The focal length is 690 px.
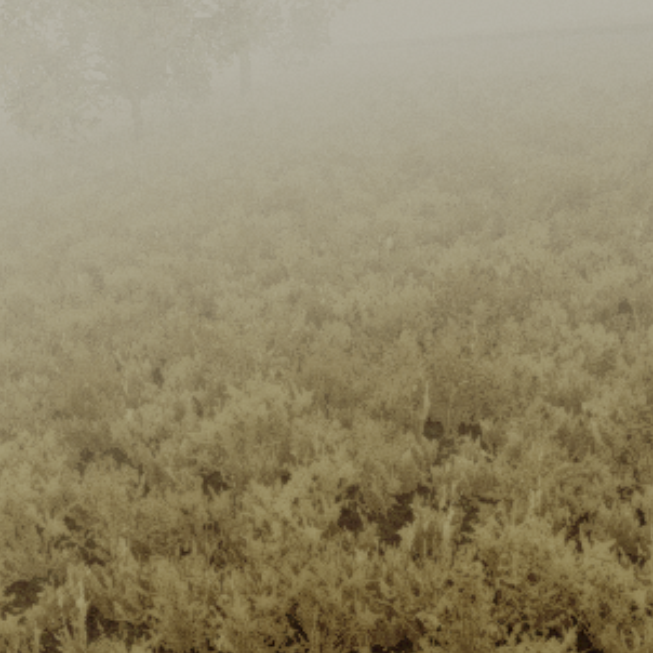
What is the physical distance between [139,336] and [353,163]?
8.09 m

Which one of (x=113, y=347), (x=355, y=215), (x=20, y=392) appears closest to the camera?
(x=20, y=392)

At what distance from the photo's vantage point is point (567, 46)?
92.1 ft

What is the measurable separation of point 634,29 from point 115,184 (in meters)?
24.2

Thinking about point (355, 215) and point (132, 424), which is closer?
point (132, 424)

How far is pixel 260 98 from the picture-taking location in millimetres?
26473

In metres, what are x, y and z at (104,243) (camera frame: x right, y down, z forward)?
(-3.19, -1.21, 9.51)

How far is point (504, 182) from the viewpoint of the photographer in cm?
1104

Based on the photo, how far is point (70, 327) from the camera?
7109mm

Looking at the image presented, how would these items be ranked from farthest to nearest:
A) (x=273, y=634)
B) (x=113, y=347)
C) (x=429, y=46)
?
(x=429, y=46), (x=113, y=347), (x=273, y=634)

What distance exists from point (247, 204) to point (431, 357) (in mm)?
6166

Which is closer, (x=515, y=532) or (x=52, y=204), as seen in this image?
(x=515, y=532)

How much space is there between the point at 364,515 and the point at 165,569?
1.62 m

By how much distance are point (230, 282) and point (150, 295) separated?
1127mm

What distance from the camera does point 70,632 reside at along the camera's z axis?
158 inches

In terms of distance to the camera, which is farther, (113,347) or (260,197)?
(260,197)

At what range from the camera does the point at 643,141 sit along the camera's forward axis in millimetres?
11855

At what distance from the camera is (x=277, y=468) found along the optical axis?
507 centimetres

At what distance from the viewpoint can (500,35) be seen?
34.8 m

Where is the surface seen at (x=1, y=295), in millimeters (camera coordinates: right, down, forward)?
(-4007, -399, 8026)

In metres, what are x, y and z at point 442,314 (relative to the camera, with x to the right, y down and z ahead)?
(1.08, -0.13, 6.97)
